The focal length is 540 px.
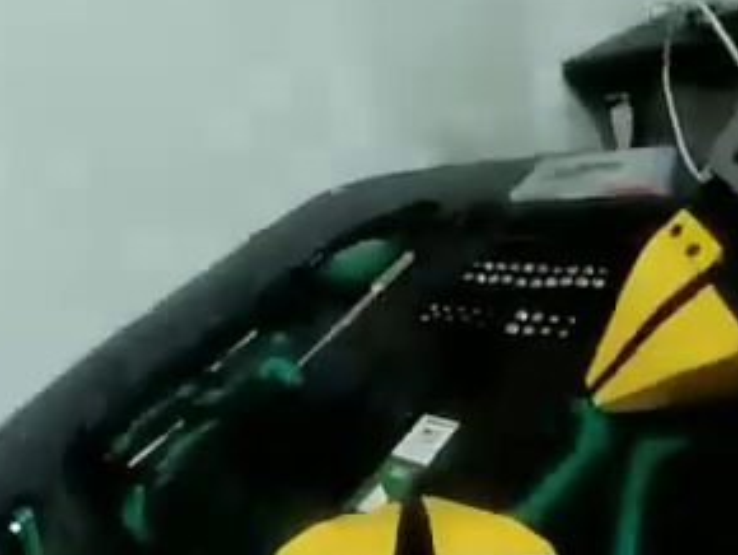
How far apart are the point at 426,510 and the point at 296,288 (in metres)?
0.246

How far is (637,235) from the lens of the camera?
23.5cm

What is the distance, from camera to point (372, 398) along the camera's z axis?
0.682 feet

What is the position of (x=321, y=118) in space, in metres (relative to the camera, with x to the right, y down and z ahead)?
(-0.065, -0.209, 0.692)

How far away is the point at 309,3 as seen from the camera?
0.659 metres

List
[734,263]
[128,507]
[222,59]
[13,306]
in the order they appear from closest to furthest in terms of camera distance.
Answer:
[734,263], [128,507], [13,306], [222,59]

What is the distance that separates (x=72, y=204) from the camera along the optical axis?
48.9cm

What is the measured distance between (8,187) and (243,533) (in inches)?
17.82

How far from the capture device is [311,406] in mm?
220

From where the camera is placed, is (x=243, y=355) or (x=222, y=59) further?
(x=222, y=59)

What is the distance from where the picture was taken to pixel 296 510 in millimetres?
167

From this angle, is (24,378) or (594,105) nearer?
(24,378)

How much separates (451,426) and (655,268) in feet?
0.277

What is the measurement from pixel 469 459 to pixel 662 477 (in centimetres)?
6.0

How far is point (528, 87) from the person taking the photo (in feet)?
3.278

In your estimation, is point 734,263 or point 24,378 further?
point 24,378

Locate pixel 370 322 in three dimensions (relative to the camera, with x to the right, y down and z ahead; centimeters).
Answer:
(0.0, 2.2, 26.4)

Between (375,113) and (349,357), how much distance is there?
0.576m

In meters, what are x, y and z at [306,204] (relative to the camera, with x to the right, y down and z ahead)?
(-0.077, -0.089, 0.659)

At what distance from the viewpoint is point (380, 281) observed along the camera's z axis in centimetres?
29.8

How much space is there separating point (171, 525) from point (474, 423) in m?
0.119

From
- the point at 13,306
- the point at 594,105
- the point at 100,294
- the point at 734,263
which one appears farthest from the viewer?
the point at 594,105

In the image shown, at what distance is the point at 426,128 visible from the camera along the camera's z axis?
2.698ft
